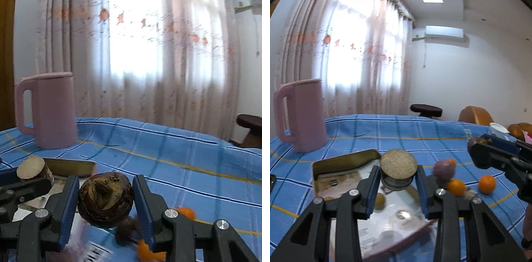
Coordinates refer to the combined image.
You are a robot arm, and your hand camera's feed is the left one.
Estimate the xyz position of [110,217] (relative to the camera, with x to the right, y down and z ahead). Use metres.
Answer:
(-0.012, 0.054, 0.101)

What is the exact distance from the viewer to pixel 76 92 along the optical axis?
1.105 metres

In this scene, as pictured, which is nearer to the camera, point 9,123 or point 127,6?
point 9,123

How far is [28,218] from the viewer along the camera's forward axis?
0.214ft

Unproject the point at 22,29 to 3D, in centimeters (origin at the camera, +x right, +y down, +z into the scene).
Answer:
(-65.1, -65.0, 82.0)

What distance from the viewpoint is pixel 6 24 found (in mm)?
766

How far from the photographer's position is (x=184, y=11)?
132.1 centimetres

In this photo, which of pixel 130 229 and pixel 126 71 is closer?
pixel 130 229

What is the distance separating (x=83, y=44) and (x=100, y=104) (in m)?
0.428

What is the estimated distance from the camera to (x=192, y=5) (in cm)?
137.7

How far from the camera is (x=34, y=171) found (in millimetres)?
155

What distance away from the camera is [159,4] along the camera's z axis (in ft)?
3.984

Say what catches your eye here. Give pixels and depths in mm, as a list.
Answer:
- dark fruit (106, 203): 104 mm

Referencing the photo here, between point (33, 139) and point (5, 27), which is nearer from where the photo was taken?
point (33, 139)

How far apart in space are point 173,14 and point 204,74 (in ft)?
2.466

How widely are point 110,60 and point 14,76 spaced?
655 mm

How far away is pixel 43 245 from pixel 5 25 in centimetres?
126.3

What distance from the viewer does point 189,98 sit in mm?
1653
